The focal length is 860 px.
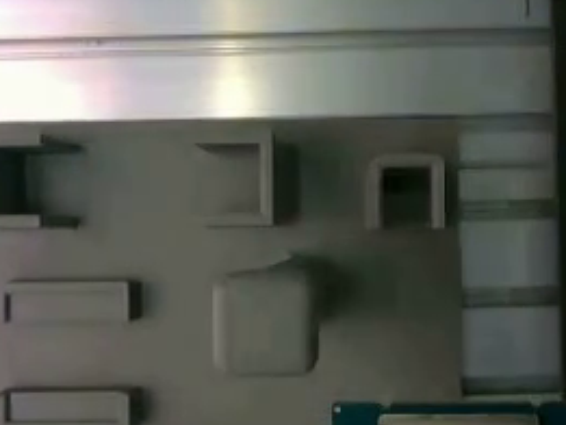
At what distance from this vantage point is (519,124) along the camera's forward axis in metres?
0.379

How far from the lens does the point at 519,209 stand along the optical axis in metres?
0.379

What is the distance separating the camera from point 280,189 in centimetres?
36.8

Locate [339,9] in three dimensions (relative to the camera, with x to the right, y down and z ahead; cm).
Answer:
(2.6, -9.2, 38.9)

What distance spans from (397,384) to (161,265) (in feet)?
0.385

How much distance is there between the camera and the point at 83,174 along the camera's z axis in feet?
1.303

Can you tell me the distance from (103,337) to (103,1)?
15.1 centimetres

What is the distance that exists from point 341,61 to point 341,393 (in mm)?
149

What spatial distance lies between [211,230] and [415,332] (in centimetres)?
10.1

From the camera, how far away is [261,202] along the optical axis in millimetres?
386

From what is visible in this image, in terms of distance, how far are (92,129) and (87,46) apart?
3.9cm

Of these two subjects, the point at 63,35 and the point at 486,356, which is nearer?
the point at 486,356

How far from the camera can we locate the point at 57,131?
400mm

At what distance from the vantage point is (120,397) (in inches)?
15.04

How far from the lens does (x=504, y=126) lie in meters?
0.380

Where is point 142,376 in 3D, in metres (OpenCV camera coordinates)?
(-0.061, 0.072, 0.393)

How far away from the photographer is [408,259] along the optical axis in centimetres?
38.1

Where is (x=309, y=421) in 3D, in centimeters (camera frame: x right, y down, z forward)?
(1.2, 9.3, 38.5)

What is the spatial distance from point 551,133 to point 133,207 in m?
0.191
